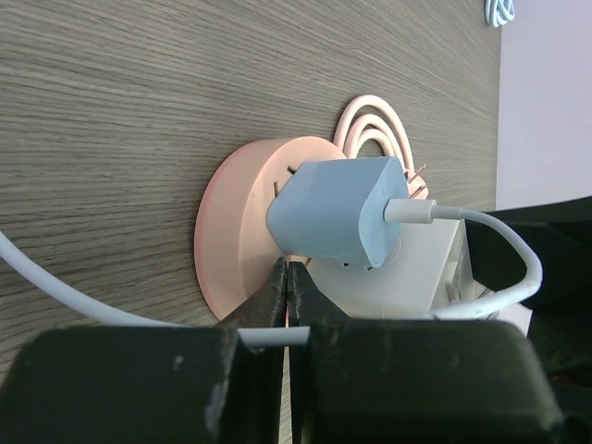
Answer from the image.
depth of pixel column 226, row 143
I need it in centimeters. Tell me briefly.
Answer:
The camera sees pixel column 226, row 143 at a depth of 16.4 cm.
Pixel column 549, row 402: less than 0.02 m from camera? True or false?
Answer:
false
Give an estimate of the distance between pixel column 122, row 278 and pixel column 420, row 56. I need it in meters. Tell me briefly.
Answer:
Measured in 3D, the distance from pixel column 122, row 278 to pixel column 420, row 56 is 0.331 m.
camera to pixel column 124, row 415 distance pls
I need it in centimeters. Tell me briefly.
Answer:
Relative to the camera, pixel column 124, row 415 sits at a depth of 2.9 cm.
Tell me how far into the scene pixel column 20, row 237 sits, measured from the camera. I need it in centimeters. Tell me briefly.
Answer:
From the lens, pixel column 20, row 237 is about 10.6 cm away.
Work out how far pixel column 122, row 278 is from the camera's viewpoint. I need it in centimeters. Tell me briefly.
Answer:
Pixel column 122, row 278 has a depth from the camera of 13.0 cm.
